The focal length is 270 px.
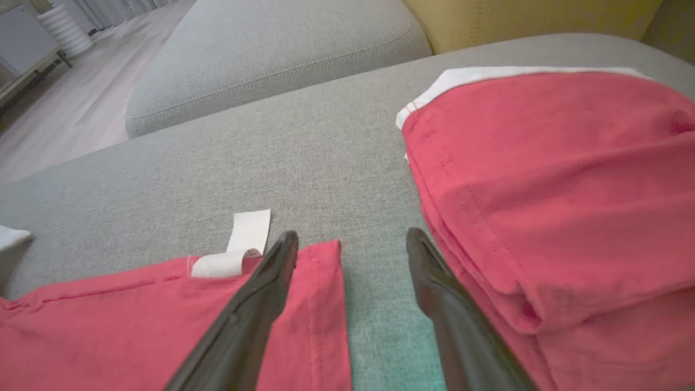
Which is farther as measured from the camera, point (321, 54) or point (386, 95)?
point (321, 54)

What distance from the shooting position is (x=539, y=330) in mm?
96

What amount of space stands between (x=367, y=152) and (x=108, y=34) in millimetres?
3727

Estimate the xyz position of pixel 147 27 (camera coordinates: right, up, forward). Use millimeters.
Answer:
(-1737, 1644, 2230)

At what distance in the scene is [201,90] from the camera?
42.0cm

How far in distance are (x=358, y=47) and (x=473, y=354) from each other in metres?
0.443

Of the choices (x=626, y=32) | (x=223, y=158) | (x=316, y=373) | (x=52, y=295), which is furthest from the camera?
(x=626, y=32)

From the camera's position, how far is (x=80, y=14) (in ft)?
8.229

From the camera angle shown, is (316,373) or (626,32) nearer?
(316,373)

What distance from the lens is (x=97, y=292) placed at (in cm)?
15.2

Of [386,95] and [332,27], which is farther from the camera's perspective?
[332,27]

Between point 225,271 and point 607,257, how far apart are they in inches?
6.59

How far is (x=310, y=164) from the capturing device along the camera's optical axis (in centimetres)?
19.5

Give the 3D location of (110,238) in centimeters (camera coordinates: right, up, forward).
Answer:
(-17.4, -1.6, 19.1)

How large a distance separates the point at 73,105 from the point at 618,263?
2.391 m

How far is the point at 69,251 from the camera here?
193 millimetres

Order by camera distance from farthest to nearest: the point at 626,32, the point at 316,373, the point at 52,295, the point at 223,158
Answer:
the point at 626,32 > the point at 223,158 > the point at 52,295 > the point at 316,373

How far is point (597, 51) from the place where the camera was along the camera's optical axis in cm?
24.5

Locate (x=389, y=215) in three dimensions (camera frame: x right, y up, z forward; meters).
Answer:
(0.024, 0.001, 0.157)

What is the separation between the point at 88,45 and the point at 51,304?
3.418 meters

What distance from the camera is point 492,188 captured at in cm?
12.2

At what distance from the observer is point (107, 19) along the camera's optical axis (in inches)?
103.92

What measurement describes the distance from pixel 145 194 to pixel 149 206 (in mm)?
20
